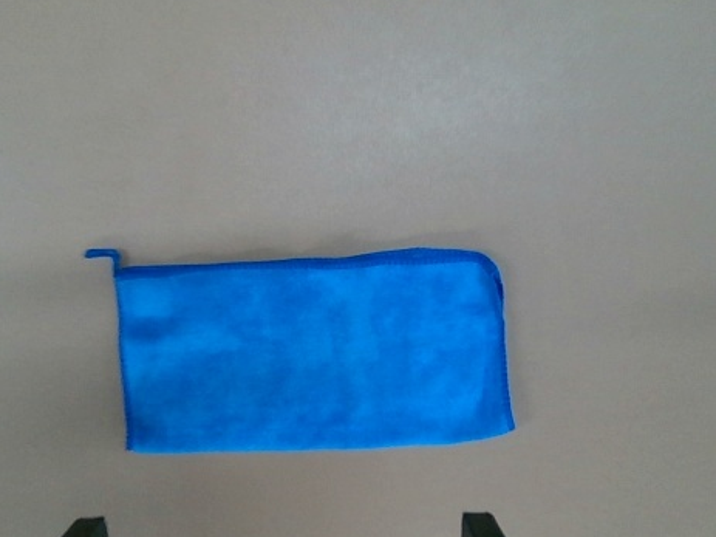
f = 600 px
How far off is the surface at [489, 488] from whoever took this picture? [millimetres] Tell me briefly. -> Somewhere near 471 millimeters.
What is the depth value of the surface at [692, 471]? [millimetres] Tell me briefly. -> Roughly 477 millimeters from the viewpoint.
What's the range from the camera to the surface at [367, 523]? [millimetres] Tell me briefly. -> Somewhere near 472 millimeters.
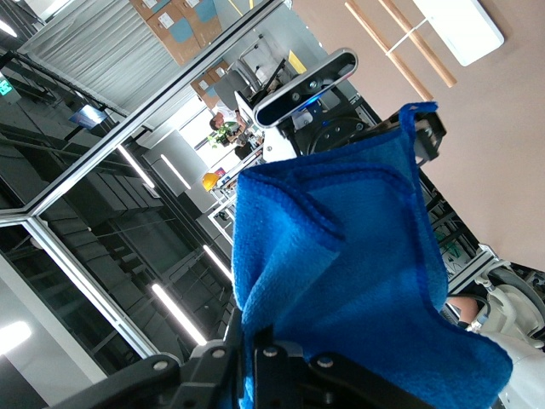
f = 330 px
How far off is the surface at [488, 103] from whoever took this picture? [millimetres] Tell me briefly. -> Somewhere near 664 millimeters.
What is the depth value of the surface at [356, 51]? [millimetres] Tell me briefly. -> Roughly 933 millimeters from the viewpoint.
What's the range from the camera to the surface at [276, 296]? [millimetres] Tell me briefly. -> Somewhere near 135 millimeters.
